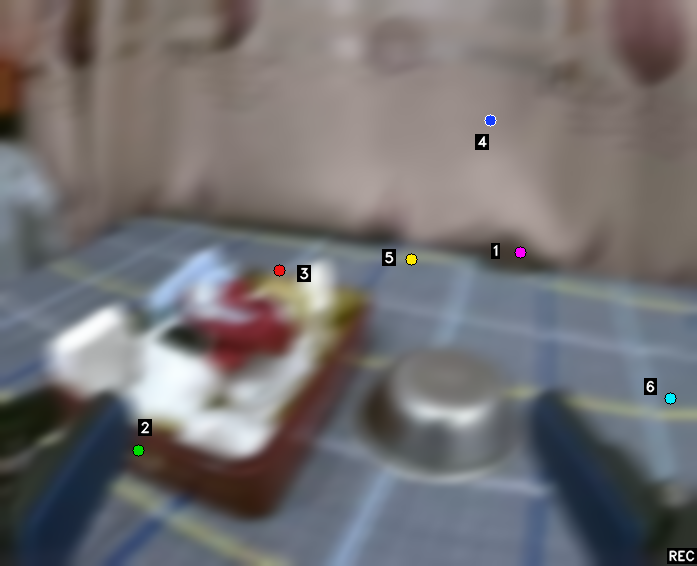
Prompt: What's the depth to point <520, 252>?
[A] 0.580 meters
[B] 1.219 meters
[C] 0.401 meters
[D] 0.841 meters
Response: A

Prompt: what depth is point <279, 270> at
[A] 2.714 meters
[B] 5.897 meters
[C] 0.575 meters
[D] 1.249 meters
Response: C

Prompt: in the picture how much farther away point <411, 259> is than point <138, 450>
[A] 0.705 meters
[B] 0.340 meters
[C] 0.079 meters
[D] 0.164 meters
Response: B

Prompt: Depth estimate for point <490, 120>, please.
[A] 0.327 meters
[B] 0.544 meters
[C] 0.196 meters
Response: B

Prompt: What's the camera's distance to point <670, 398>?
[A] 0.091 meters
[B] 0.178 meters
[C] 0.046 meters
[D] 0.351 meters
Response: D

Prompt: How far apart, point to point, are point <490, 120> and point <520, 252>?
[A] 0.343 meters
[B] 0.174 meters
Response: B

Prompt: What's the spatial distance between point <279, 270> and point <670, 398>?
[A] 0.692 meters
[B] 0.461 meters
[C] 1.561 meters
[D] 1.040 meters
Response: B

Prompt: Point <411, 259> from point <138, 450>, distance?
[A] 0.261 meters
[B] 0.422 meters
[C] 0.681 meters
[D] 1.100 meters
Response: B

